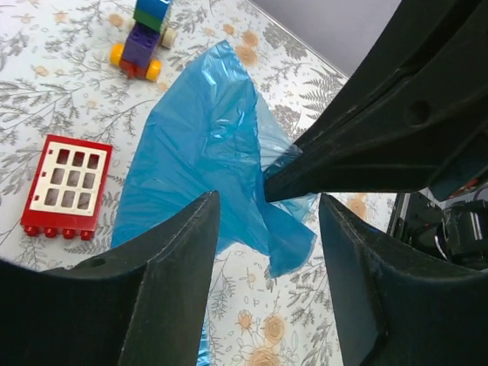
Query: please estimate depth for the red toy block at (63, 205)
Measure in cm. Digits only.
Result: 33.3
